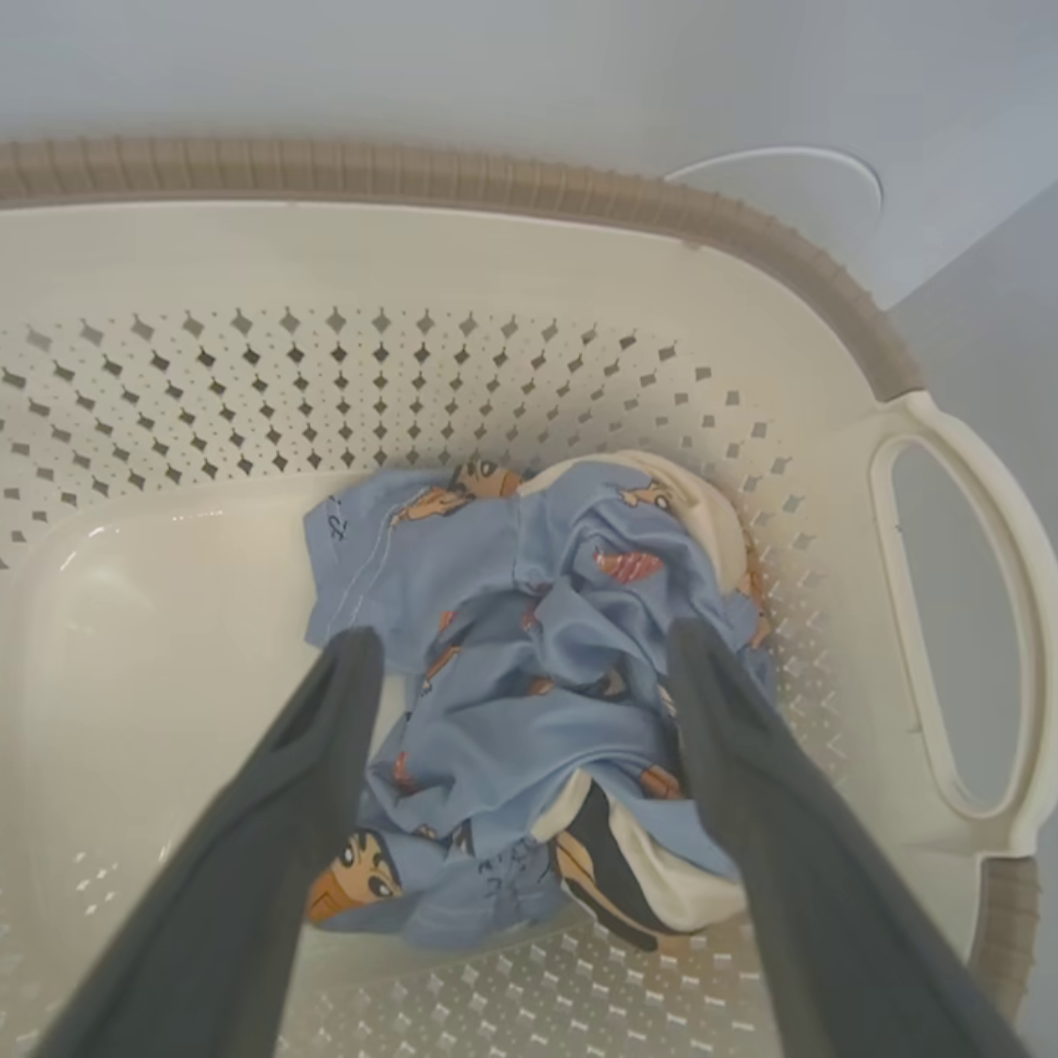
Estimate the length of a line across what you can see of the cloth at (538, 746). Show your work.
Physical size ≈ 13.5 cm
Edges: (537, 477), (539, 920)
Apparent size = sqrt((539 - 537)^2 + (920 - 477)^2) = 443 px
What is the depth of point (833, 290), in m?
0.185
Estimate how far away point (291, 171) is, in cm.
16.1
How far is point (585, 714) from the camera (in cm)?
18.6
